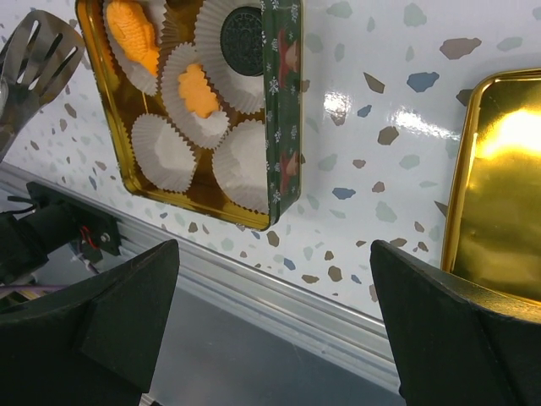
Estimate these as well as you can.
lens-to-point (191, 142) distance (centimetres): 30.0
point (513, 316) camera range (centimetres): 6.4
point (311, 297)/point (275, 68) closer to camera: point (275, 68)
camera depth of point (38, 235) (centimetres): 45.4
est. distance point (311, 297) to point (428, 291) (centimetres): 26.8
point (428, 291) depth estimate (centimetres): 9.2
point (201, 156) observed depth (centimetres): 30.3
